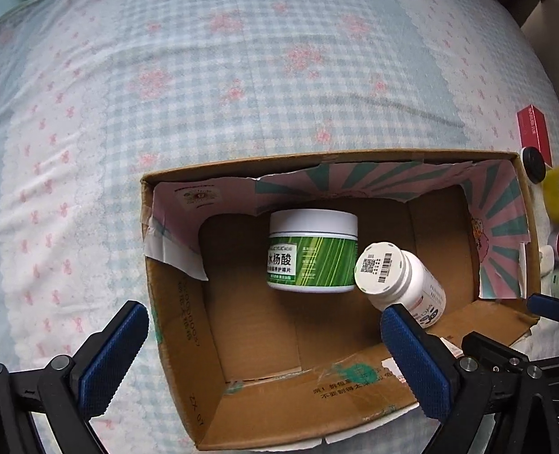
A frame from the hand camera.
Need the farther of the spot at (347, 371) and the spot at (278, 326) from the camera.
The spot at (278, 326)
Report the depth value at the green jar at (312, 258).
18 cm
Estimate the camera's range to the box at (247, 418).
15 cm
Compute the depth of the spot at (137, 17) in camera coordinates.
25 cm
The spot at (205, 383) is it farther from camera than the spot at (221, 72)?
Nope
Tell me how far it is between the box at (247, 418) and the green jar at (312, 258).
12 cm
